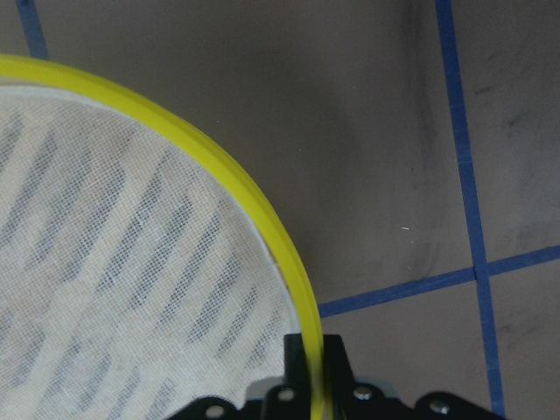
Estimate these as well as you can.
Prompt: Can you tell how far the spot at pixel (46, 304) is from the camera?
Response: The camera sees the spot at pixel (46, 304) at a depth of 16.9 cm.

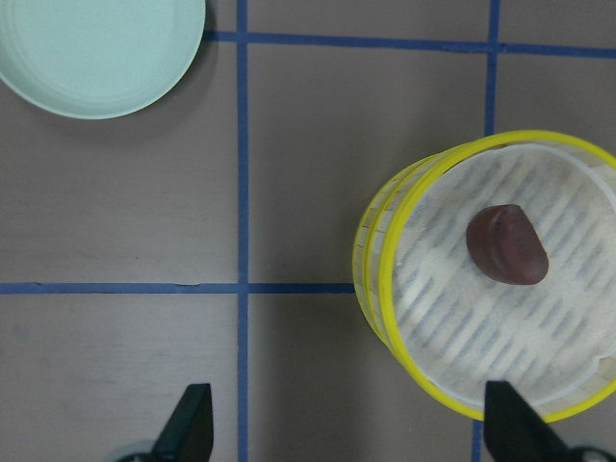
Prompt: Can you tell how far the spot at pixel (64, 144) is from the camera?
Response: The camera sees the spot at pixel (64, 144) at a depth of 41.4 cm.

